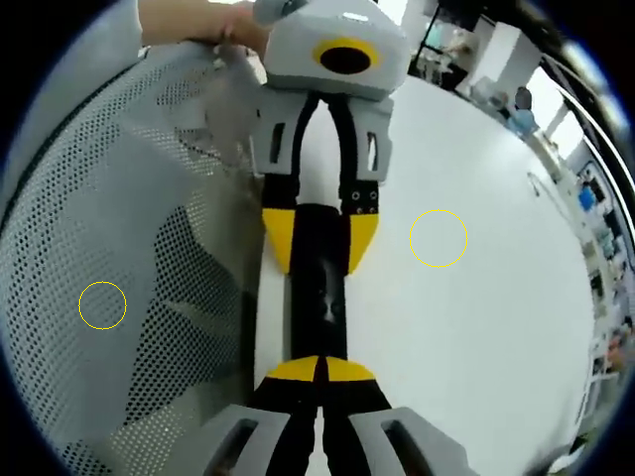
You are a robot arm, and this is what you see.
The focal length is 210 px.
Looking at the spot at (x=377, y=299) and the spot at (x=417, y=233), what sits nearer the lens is the spot at (x=377, y=299).
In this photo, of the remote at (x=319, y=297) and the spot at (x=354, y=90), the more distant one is the remote at (x=319, y=297).
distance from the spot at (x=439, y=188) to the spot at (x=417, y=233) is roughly 9.0 cm
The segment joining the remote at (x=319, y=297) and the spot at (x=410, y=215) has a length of 13.3 cm.
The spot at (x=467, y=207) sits 22.3 cm from the camera.
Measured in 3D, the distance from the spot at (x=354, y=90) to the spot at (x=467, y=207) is 22.2 cm.
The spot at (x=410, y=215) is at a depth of 20.1 cm.
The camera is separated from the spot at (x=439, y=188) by 22.6 cm.
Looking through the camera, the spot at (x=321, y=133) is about 23.9 cm away.
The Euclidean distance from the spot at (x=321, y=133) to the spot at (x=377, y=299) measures 21.3 cm.
